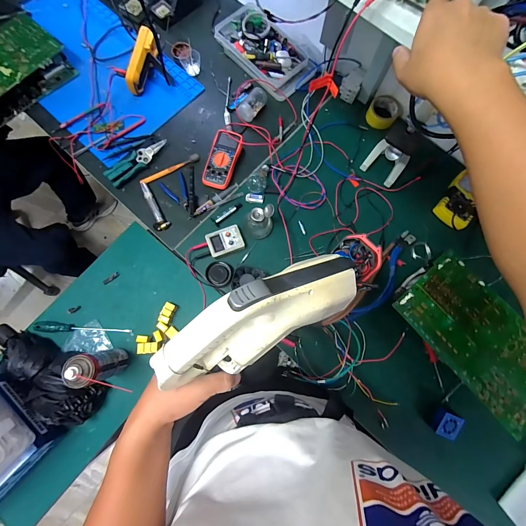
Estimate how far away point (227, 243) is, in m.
0.758
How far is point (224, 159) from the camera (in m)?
0.793
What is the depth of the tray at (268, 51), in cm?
90.7
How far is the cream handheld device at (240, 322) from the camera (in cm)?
30.0
